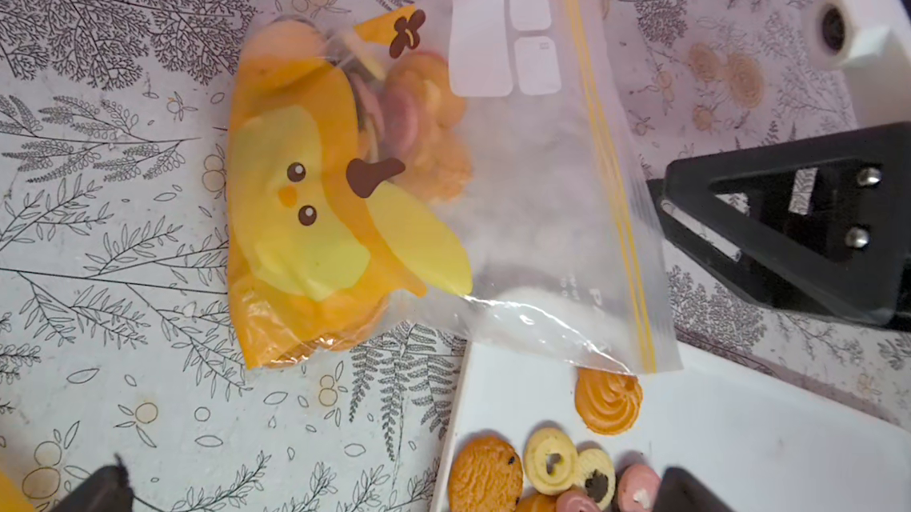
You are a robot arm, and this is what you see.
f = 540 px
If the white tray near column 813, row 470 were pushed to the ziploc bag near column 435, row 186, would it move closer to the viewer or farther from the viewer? closer
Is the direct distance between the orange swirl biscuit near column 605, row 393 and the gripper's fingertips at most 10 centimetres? No
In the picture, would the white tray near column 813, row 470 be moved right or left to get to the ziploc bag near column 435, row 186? left
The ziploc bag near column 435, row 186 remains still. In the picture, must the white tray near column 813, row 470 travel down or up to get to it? up
